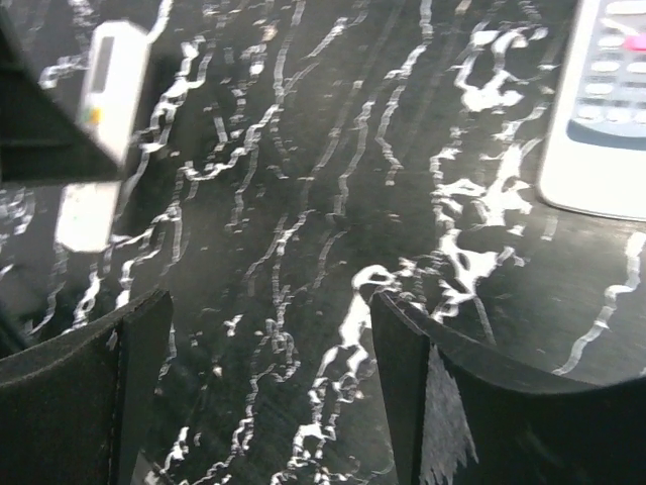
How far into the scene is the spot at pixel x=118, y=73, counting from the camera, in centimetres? 26.4cm
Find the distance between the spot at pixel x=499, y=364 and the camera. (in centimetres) 8.4cm
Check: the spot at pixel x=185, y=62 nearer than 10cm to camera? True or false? false
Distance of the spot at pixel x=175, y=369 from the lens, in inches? 11.9in
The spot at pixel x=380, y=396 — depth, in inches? 9.7in
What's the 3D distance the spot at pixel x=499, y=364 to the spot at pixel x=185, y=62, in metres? 0.288m
